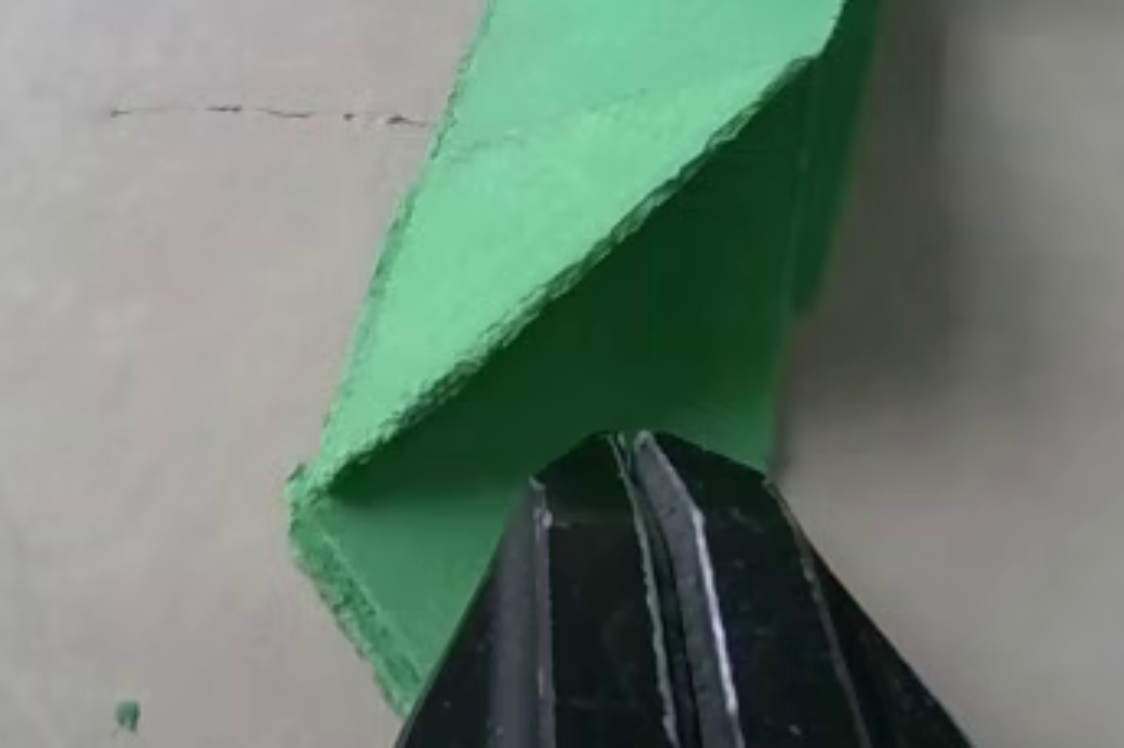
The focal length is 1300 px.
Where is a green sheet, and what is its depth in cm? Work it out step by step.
Position in the image: (606, 246)
Edges: (428, 156), (806, 302)
Apparent span = sqrt((806 - 428)**2 + (302 - 156)**2) = 405 px
Actual span ~ 3.9 cm
Depth = focal length * actual span / apparent span = 1300 * 3.9 / 405 = 12.5 cm
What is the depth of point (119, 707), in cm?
10.0
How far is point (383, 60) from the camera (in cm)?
13.5
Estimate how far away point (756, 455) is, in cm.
11.1
